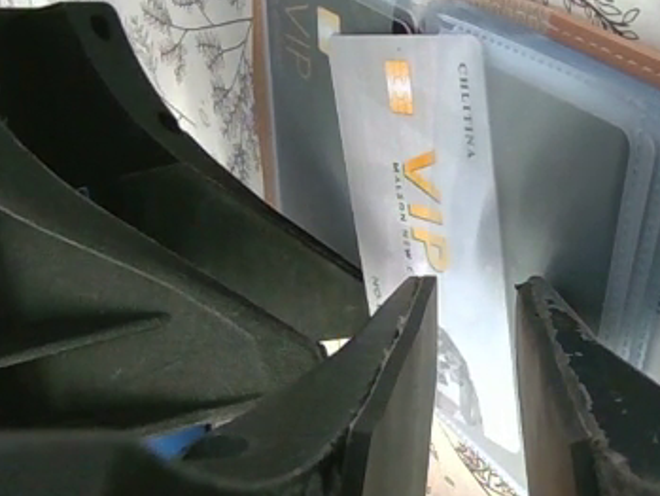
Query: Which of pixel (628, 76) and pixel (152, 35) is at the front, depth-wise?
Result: pixel (628, 76)
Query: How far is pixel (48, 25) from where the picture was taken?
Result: 22.3 centimeters
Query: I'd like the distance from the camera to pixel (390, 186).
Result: 18.2 centimeters
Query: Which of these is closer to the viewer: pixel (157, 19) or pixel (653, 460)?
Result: pixel (653, 460)
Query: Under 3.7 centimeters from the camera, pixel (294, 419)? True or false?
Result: false
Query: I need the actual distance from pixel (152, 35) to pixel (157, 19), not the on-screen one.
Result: 1.0 centimeters
